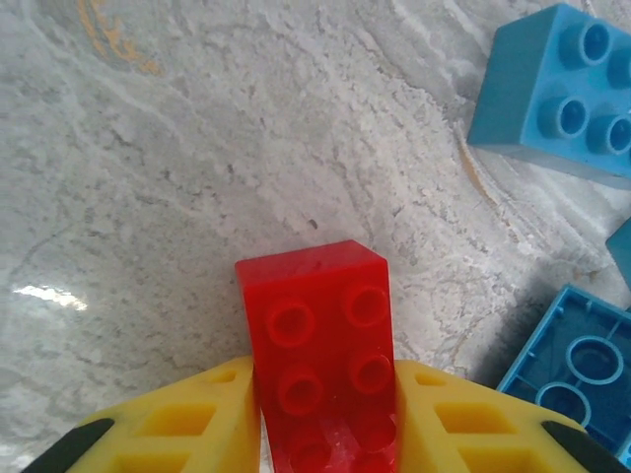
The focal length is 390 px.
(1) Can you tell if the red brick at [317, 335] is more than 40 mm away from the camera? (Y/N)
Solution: Y
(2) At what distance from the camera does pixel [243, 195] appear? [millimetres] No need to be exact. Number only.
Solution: 91
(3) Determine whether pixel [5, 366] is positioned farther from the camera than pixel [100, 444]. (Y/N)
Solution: Y
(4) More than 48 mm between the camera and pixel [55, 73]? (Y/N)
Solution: Y
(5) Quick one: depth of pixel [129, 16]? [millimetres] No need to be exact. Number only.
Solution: 77
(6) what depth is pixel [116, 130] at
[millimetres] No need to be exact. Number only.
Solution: 81
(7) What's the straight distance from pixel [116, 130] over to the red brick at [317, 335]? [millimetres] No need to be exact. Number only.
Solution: 60
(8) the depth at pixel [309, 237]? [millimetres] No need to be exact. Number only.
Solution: 98
